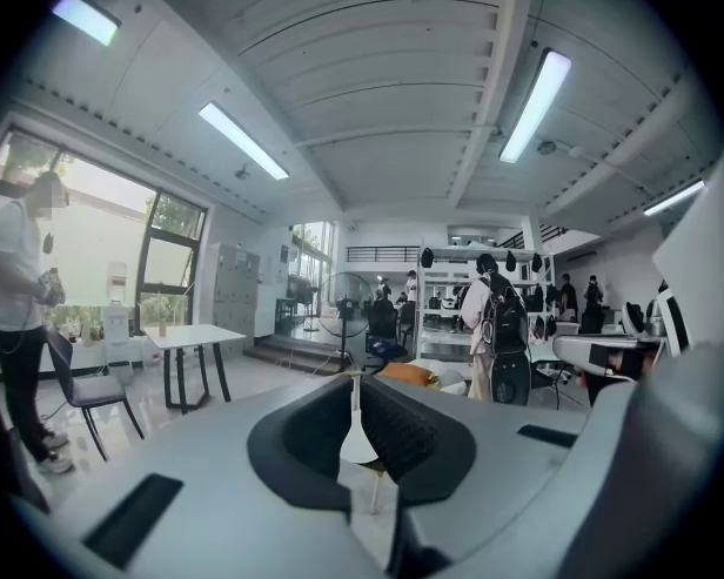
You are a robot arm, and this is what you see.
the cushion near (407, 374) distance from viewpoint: 186cm
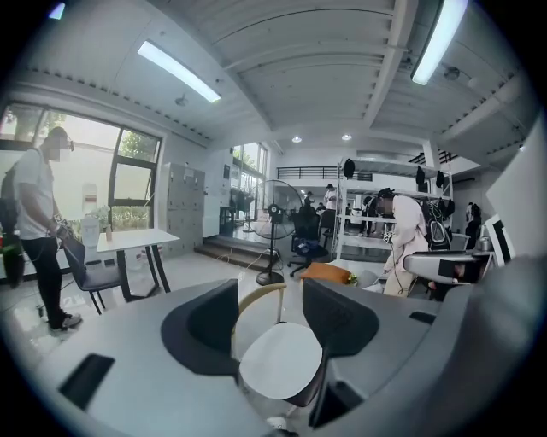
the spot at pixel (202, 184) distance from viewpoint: 288cm
